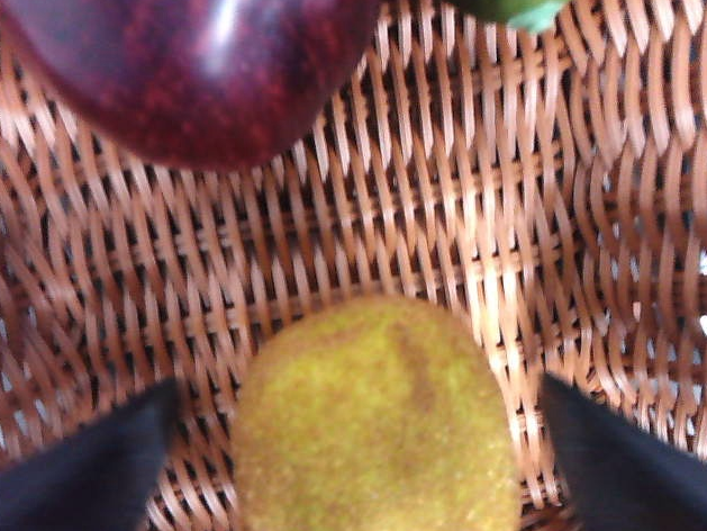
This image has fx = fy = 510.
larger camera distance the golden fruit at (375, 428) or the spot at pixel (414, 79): The spot at pixel (414, 79).
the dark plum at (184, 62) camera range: 7 cm.
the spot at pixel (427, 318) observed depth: 10 cm.
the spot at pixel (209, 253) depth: 13 cm.
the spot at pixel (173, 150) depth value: 8 cm.
